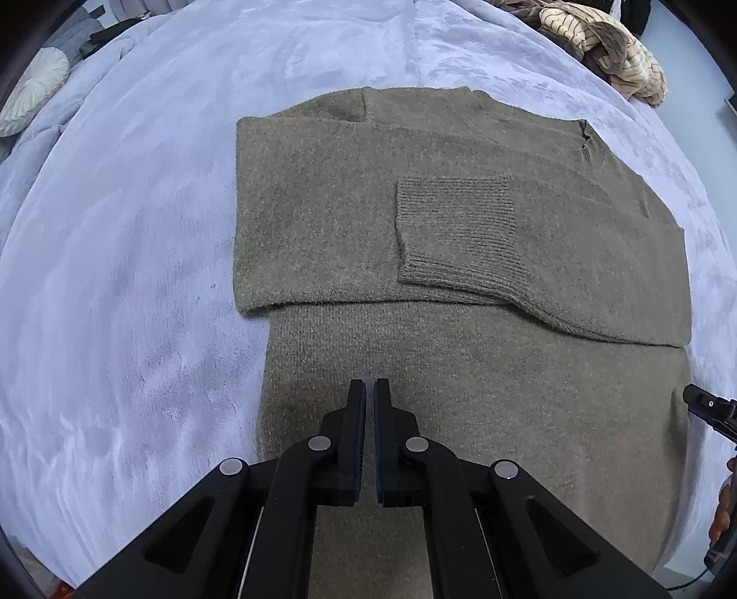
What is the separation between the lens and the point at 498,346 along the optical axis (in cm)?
16.8

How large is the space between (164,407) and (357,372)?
13.0 cm

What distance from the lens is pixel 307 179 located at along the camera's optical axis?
7.18 inches

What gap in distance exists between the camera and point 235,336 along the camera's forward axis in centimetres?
15.6

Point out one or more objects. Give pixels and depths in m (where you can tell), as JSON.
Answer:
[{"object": "pale lilac plush blanket", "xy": [138, 258], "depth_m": 0.158}, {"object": "olive-brown knit sweater", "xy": [461, 240], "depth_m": 0.180}, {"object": "striped cream garment", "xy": [608, 55]}]

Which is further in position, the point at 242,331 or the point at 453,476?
the point at 242,331

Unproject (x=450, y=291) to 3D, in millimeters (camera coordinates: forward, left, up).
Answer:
(171, -50, 14)

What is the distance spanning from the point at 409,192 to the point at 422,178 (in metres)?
0.02

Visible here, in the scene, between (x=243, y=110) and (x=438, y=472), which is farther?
(x=243, y=110)

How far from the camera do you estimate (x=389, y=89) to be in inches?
8.11

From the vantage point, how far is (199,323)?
15.5 cm

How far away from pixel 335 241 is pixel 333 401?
0.315 feet

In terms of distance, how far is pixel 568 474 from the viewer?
0.487 ft

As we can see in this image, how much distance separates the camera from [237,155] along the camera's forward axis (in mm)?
183

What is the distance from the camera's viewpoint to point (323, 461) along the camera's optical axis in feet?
0.23

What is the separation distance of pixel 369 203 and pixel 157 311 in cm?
16.4

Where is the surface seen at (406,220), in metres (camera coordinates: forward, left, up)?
(0.179, -0.025, 0.061)

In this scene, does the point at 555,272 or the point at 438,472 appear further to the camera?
the point at 555,272
